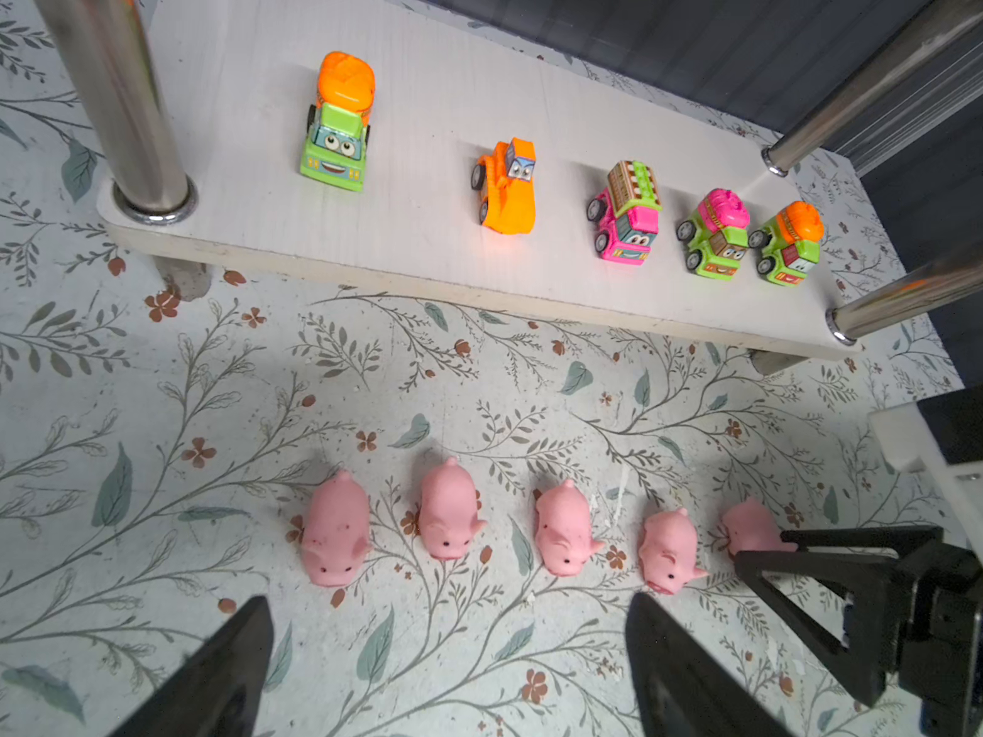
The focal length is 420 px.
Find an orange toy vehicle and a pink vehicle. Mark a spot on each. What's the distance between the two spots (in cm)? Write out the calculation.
Orange toy vehicle: pixel (500, 179), depth ~ 22.7 cm
Pink vehicle: pixel (626, 208), depth ~ 24.7 cm
Gap in the image plane ~ 7.6 cm
Depth gap = 24.7 - 22.7 = 2.0 cm
Total distance = sqrt(gap in the image plane**2 + depth gap**2) = sqrt(7.6**2 + 2.0**2) = 7.9 cm
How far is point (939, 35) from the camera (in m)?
0.293
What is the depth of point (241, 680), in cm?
8.0
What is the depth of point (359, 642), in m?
0.207
